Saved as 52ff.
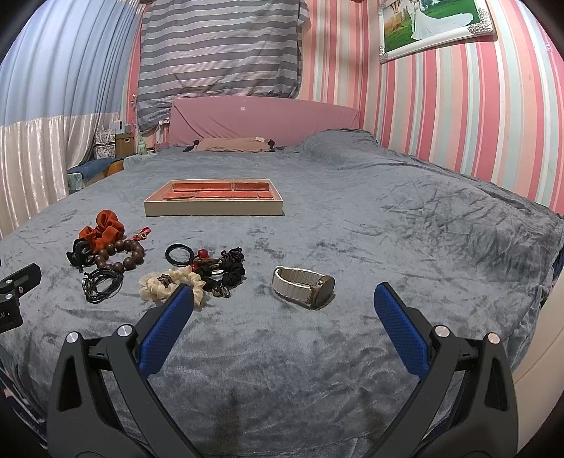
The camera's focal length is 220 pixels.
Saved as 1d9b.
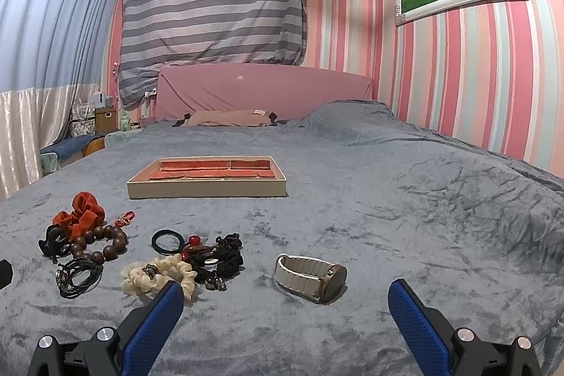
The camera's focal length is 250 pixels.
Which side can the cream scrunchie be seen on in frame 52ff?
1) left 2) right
1)

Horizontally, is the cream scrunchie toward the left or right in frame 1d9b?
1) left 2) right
1)

